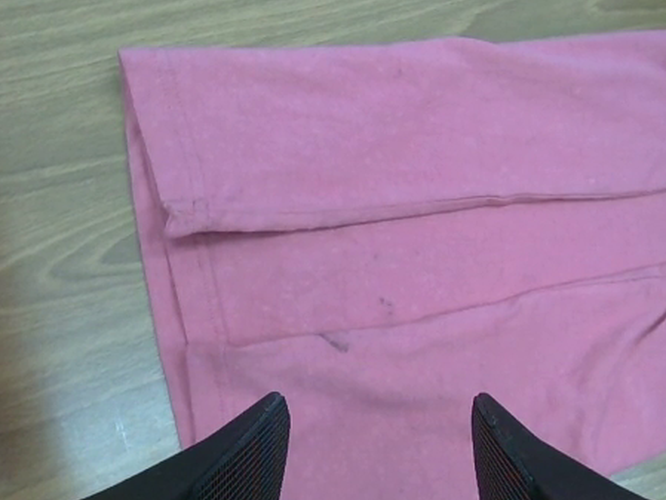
Centering the tool tip on the cloth @ (607, 233) calls for a sideways translation of 5.3 inches to the right.
